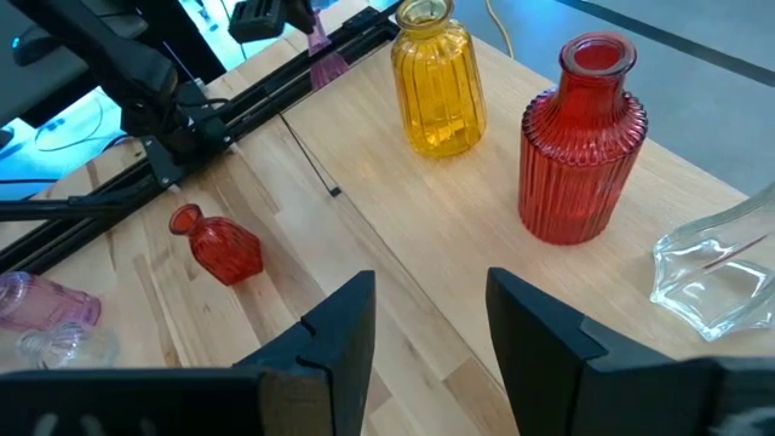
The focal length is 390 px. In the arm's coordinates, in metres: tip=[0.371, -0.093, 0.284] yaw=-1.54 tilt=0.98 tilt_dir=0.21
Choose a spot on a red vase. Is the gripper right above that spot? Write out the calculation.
Red vase: pixel (581, 138)
Going straight down, the gripper lands at: (494, 419)
Gap right in the image ~ 0.068 m
Gap up in the image ~ 0.093 m
Image right, in the arm's axes = (cos(yaw), sin(yaw)) = (cos(-1.54), sin(-1.54)) = (0.031, -1.000)
Image up, in the arm's axes = (-sin(yaw), cos(yaw)) = (1.000, 0.031)
Move = gap right * image right + gap up * image up = 0.068 * (0.031, -1.000) + 0.093 * (1.000, 0.031) = (0.095, -0.065) m
Target = tip + move = (0.371, -0.093) + (0.095, -0.065) = (0.466, -0.158) m
Length of the move = sqrt(0.095**2 + (-0.065)**2) = 0.115 m
Lined up (within 0.02 m)? 0.115 >= 0.02, so no
